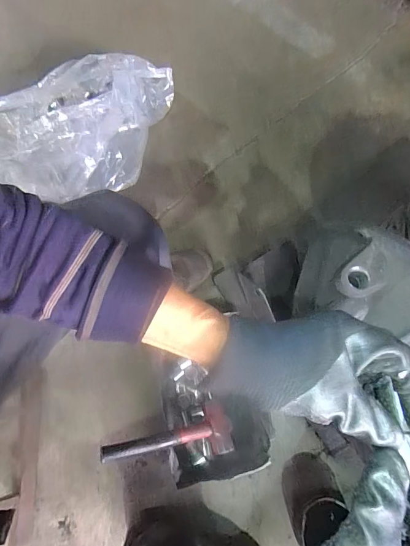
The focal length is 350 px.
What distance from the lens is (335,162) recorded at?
3.077ft

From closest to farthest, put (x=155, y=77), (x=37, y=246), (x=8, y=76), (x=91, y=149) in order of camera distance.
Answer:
(x=37, y=246)
(x=91, y=149)
(x=155, y=77)
(x=8, y=76)

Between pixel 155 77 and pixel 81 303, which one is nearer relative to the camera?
pixel 81 303

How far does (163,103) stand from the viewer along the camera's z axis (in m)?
0.876

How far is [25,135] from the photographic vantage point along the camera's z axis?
0.665 metres

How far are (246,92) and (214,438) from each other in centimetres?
88.0

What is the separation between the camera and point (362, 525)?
0.212 metres

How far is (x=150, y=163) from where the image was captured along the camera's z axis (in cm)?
90.8

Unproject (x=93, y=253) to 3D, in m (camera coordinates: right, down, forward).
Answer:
(-0.085, -0.015, 0.268)

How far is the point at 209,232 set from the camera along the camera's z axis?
87.4cm

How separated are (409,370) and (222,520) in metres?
0.608

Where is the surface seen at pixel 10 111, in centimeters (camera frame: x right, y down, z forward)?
(-42.1, -35.0, 75.9)

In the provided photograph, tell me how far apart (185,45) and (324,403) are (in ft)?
4.112

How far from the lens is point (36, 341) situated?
1.152 ft

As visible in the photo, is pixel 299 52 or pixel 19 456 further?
pixel 299 52

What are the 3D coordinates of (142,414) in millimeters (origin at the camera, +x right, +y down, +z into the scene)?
(-126, 283, 701)

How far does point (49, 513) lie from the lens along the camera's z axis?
2.143ft

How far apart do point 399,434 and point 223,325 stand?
0.139 metres

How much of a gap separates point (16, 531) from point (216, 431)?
402 mm

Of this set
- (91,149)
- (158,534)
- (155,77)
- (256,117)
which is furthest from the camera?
(256,117)

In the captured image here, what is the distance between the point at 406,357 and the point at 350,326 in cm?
3.9

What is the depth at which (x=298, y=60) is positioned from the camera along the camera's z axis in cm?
100.7

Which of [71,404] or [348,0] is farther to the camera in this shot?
[348,0]
